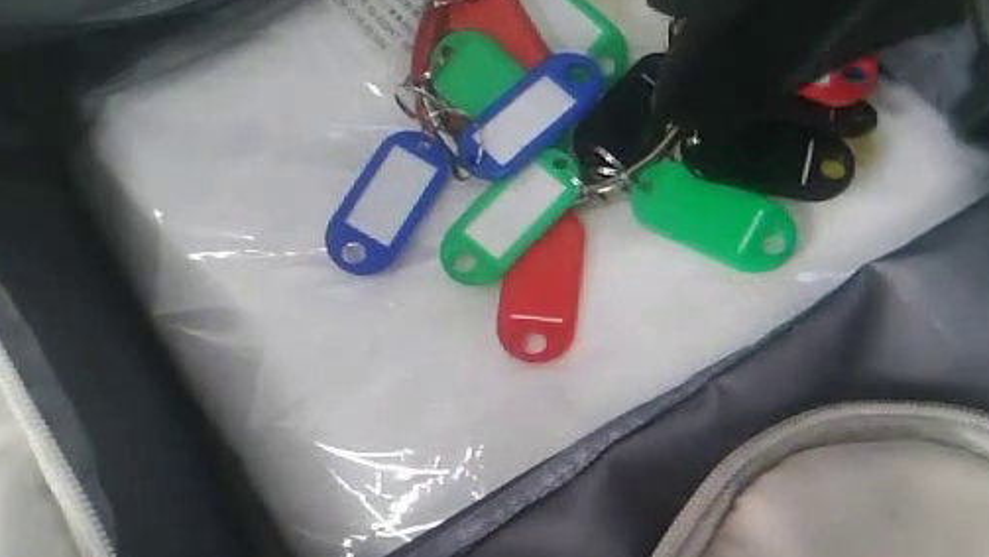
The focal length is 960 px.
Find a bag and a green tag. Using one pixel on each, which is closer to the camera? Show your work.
Bag: pixel (844, 550), depth ≈ 20.9 cm
Green tag: pixel (736, 225), depth ≈ 25.6 cm
Depths: 20.9 < 25.6
Closer to the camera: bag
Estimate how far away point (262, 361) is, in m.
0.275
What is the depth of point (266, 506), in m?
0.270
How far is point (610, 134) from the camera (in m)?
0.265
